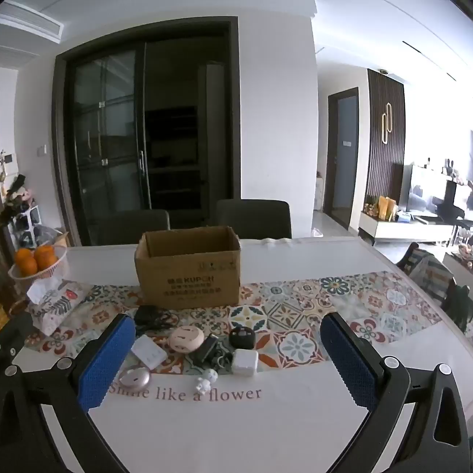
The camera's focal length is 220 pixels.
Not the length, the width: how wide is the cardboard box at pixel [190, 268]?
8.9 inches.
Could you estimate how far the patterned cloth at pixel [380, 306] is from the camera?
19.6 inches.
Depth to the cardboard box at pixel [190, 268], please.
18.7 inches.
